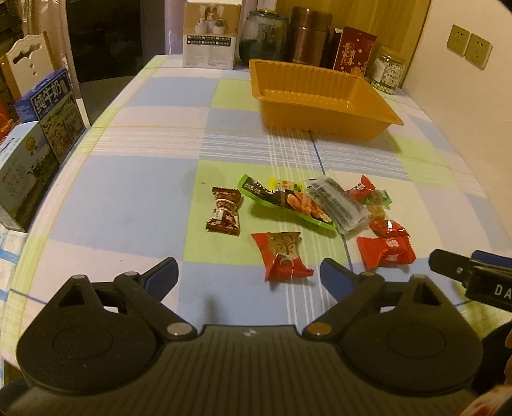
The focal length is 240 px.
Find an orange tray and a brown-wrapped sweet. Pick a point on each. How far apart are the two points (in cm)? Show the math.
Orange tray: at (320, 95), depth ≈ 49.3 cm
Brown-wrapped sweet: at (224, 211), depth ≈ 24.7 cm
Offset across the image ≈ 31.3 cm
Depth offset = 49.3 − 24.7 = 24.6 cm
Distance = √(offset across the image² + depth offset²) = √(31.3² + 24.6²) = 39.8 cm
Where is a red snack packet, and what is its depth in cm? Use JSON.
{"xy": [283, 256], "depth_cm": 20.2}
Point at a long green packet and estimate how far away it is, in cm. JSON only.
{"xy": [282, 203], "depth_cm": 24.5}
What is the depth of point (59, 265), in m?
0.190
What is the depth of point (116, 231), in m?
0.230
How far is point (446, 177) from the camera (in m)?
0.373
